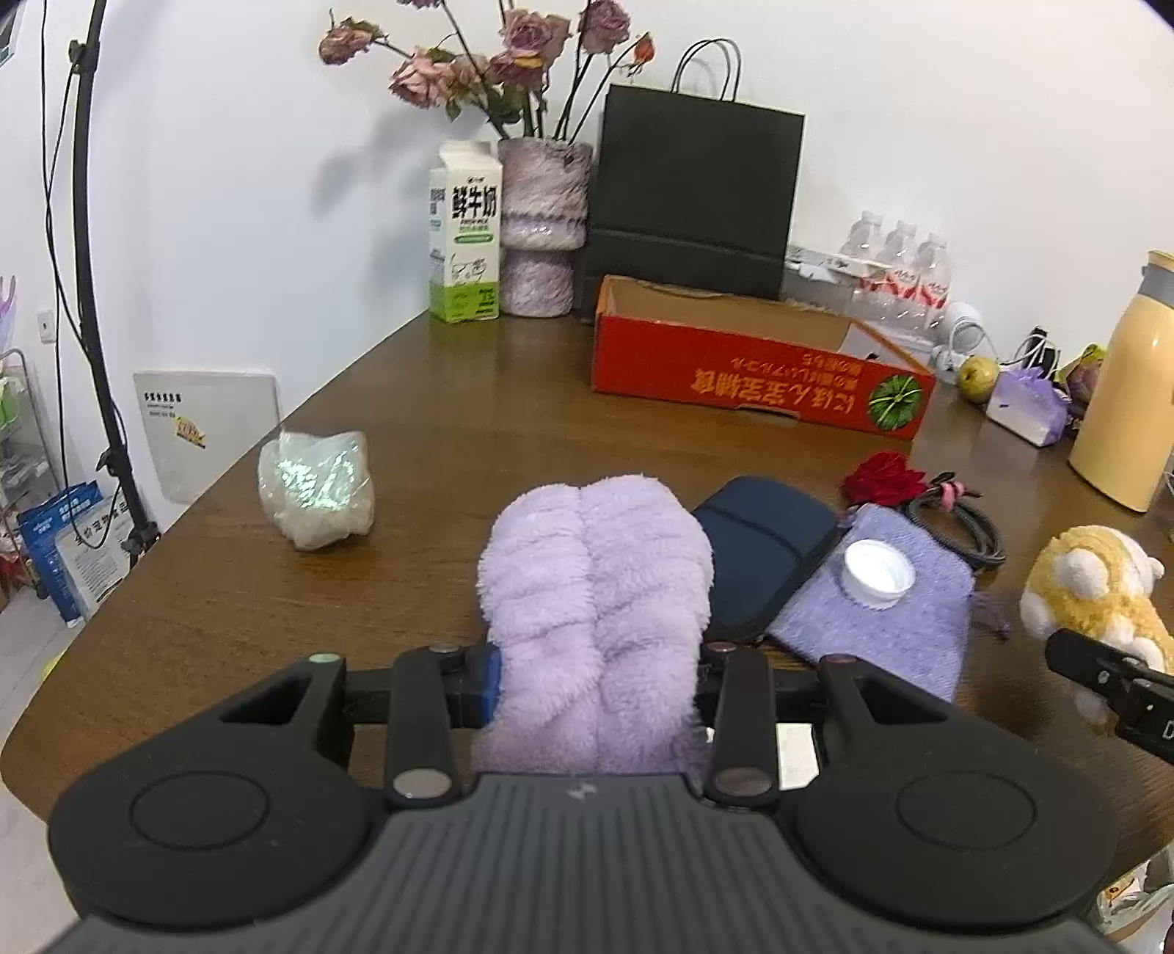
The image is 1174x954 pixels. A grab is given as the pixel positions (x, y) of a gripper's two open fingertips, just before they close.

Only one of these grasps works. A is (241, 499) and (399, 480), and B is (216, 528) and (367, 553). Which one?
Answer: A

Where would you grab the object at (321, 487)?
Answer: [[261, 523], [370, 465]]

